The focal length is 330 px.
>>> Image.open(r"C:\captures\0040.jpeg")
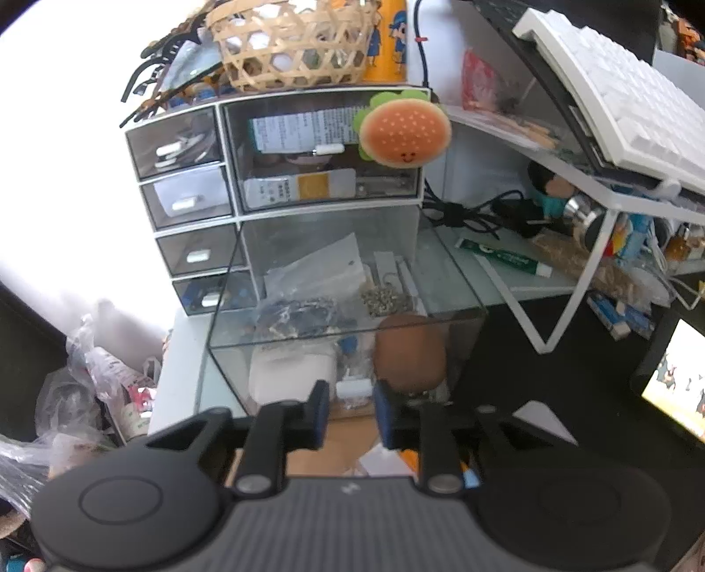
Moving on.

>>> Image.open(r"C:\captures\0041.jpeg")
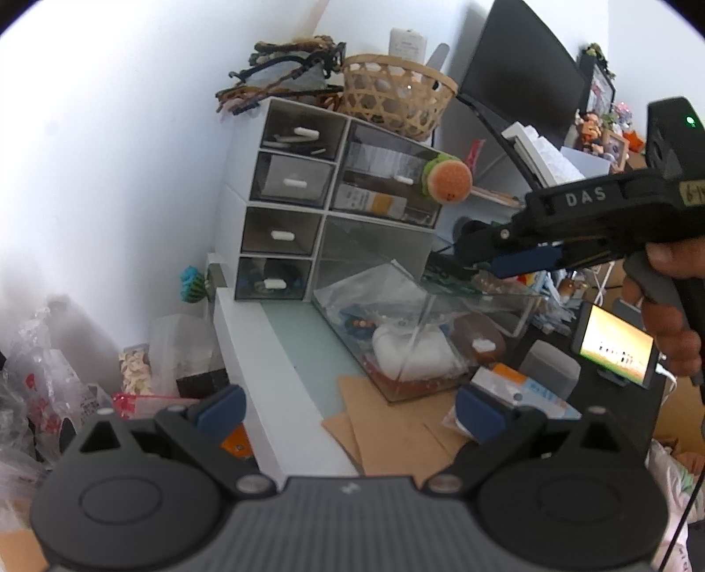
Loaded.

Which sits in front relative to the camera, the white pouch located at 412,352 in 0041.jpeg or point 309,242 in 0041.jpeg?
The white pouch located at 412,352 in 0041.jpeg.

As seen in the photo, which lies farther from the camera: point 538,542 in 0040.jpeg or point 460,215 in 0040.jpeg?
Point 460,215 in 0040.jpeg is the more distant one.

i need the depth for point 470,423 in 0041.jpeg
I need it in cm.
Point 470,423 in 0041.jpeg sits about 11.1cm away.

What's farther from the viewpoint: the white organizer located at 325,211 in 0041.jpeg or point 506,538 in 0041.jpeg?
The white organizer located at 325,211 in 0041.jpeg is more distant.

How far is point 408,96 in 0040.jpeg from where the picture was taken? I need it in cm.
Maybe 17.4cm.

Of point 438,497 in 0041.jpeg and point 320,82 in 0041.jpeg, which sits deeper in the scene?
It would be point 320,82 in 0041.jpeg.

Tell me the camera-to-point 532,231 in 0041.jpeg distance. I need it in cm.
It's about 14.4cm away.

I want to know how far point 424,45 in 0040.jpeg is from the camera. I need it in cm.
Approximately 26.6cm.

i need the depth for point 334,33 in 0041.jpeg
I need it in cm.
31.6cm from the camera.

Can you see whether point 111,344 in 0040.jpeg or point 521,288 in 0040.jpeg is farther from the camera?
Point 111,344 in 0040.jpeg is the farther one.

